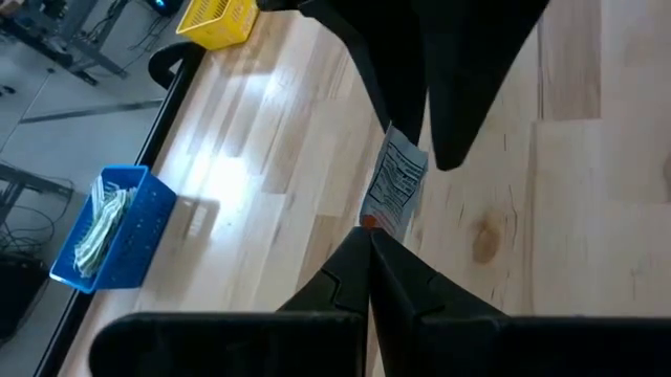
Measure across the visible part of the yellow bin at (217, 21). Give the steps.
Actual size ≈ 11.9 cm
Edge pixels: (179, 25), (252, 25)
Apparent size = 252 - 179 = 73 px
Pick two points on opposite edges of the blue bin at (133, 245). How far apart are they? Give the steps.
Actual size ≈ 14.6 cm
Edge pixels: (87, 292), (150, 172)
Apparent size = sqrt((150 - 87)^2 + (292 - 172)^2) = 136 px
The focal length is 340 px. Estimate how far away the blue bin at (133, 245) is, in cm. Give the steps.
Distance from the camera = focal length * actual size / apparent size = 340 * 14.6 / 136 = 36.5 cm
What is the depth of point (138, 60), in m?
3.125
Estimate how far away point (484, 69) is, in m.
0.112
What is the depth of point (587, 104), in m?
0.248
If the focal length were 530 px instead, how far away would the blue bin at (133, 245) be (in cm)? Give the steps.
Distance from the camera = focal length * actual size / apparent size = 530 * 14.6 / 136 = 56.9 cm
